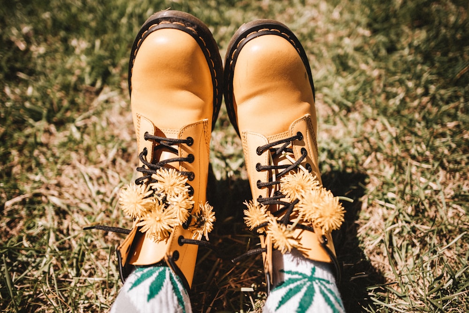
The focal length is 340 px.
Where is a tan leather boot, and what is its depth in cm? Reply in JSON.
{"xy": [171, 127], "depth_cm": 37.7}
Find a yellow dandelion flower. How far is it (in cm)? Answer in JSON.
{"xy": [322, 209], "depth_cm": 30.0}
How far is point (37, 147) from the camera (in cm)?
49.1
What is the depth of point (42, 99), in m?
0.518
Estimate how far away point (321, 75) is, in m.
0.525
